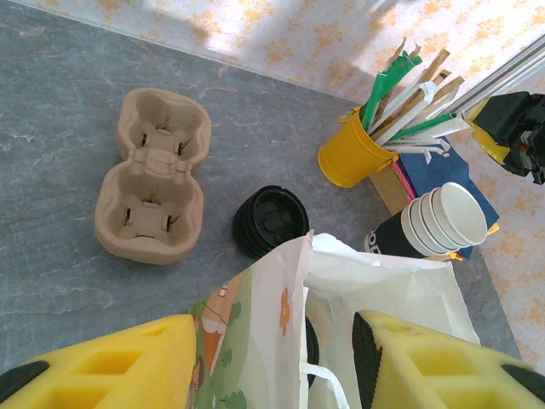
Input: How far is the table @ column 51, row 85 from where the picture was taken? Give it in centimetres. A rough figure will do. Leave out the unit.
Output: 43
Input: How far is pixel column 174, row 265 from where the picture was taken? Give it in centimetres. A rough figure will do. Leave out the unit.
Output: 40
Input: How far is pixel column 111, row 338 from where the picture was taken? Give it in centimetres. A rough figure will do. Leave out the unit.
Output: 8
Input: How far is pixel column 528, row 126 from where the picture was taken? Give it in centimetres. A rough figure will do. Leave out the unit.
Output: 38
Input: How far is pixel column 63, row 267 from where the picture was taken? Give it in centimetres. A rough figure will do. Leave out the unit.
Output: 35
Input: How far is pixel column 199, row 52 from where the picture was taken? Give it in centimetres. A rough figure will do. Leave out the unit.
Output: 58
